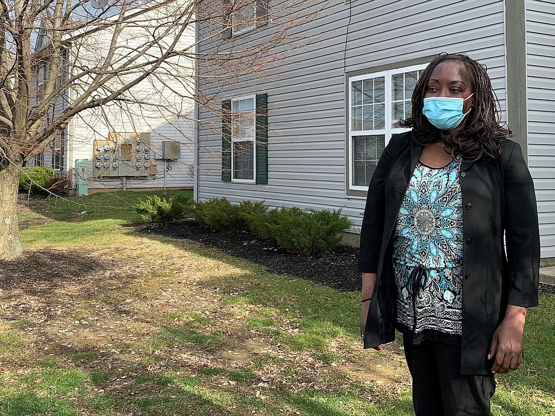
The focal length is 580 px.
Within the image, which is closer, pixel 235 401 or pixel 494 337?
pixel 494 337

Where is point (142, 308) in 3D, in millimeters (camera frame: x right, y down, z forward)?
(-1420, 1059, 6133)

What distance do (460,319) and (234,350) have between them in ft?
9.50

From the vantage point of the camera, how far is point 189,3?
611 centimetres

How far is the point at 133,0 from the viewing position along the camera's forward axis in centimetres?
663

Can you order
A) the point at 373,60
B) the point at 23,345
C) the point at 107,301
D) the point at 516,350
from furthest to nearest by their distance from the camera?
the point at 373,60 → the point at 107,301 → the point at 23,345 → the point at 516,350

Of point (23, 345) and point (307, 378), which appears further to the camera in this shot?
point (23, 345)

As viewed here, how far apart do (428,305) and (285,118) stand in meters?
8.87

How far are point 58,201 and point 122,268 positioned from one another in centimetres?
1075

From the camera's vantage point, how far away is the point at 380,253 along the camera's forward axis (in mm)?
2331

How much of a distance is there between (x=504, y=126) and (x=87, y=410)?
17.9 feet

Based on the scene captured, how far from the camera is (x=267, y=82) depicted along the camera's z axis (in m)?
11.3

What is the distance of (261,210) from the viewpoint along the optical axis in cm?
1048

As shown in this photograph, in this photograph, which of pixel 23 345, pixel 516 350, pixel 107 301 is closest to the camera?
pixel 516 350

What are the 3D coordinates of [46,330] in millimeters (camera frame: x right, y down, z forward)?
(-2134, 1129, 5377)

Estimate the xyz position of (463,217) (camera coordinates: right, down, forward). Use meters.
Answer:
(0.68, 0.04, 2.14)

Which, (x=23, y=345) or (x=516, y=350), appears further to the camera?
(x=23, y=345)

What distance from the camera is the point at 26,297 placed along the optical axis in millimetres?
6559

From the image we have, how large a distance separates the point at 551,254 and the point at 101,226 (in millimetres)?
9719

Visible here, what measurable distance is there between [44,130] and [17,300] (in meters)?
2.14

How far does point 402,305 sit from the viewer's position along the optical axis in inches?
90.1

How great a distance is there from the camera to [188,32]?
838 inches

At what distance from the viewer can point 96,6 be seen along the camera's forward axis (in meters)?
8.53
